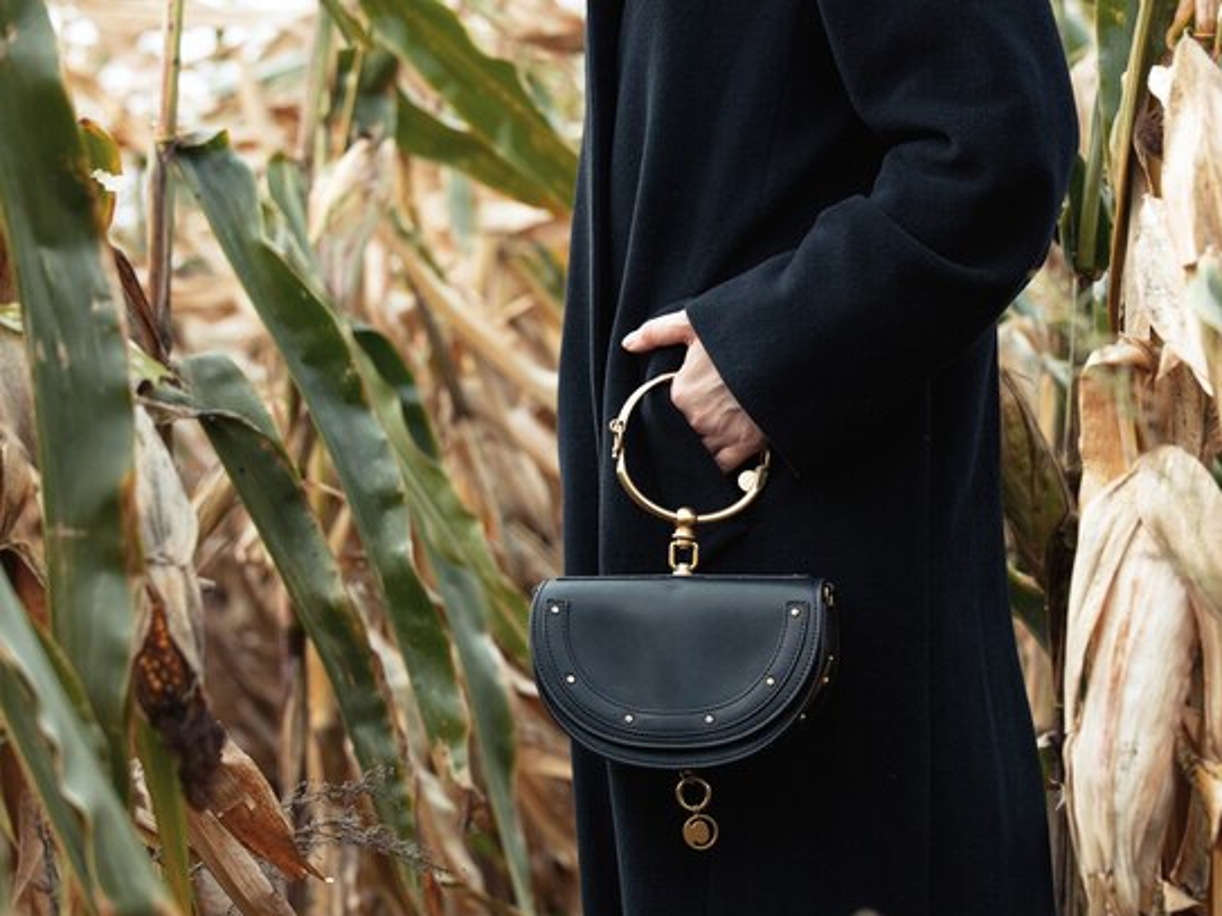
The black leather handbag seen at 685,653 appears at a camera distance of 62.4 in.
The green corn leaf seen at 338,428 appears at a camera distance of 77.7 in.
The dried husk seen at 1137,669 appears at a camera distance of 64.4 in.
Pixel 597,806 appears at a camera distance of 69.0 in.
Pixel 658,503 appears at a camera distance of 64.6 in.
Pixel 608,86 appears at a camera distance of 67.9 in.
